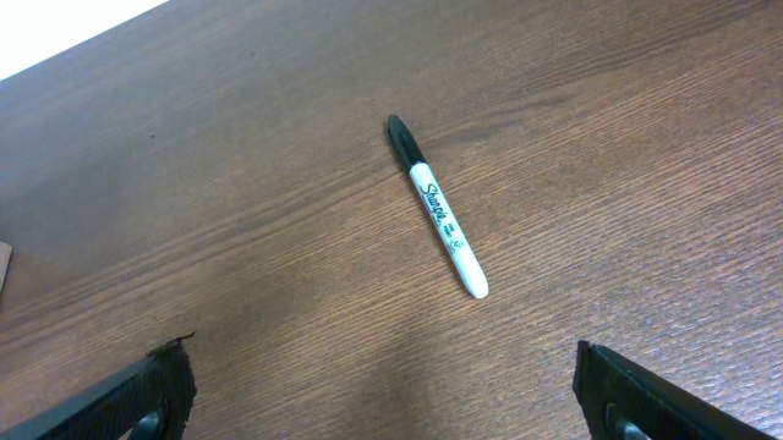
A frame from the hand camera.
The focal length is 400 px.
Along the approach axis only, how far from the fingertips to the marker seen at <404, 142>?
17.2 cm forward.

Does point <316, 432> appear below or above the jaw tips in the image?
Below.

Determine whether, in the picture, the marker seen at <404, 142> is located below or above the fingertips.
Above.

